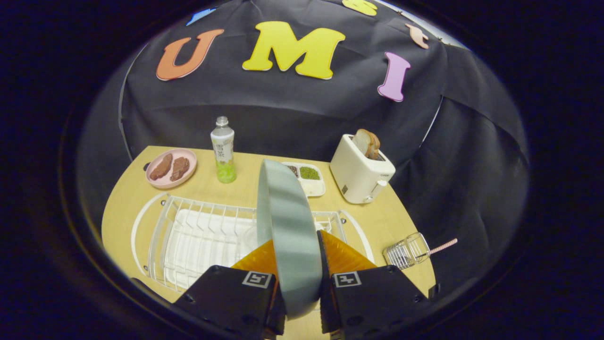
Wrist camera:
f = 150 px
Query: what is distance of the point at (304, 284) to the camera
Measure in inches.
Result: About 2.5 in from the camera.
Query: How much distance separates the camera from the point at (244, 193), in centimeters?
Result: It's 42.5 cm away.
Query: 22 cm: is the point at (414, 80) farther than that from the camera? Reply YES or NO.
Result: YES.
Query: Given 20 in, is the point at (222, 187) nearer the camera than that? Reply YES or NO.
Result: YES.
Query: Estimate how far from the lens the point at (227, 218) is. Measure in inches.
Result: 12.7 in, roughly.
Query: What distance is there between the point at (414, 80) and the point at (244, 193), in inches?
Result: It's about 37.5 in.
